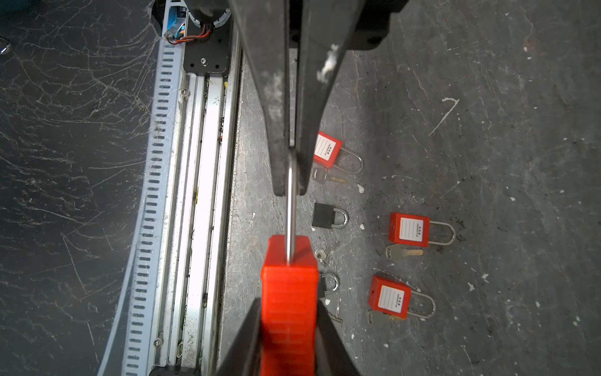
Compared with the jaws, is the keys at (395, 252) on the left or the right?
right
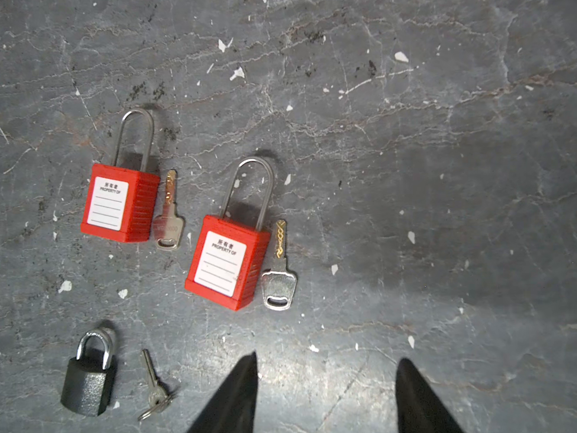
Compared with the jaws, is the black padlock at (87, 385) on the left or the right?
left
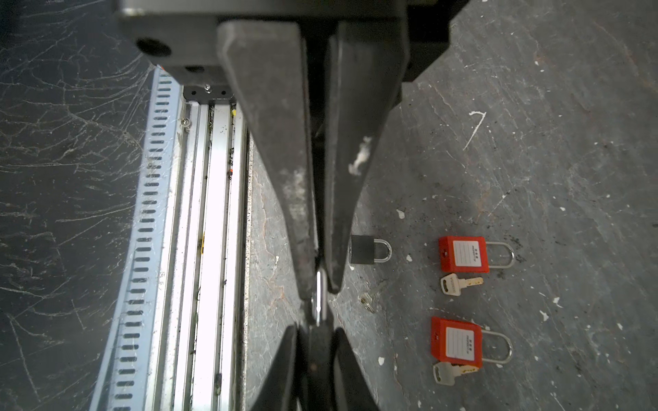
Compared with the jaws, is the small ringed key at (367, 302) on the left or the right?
right
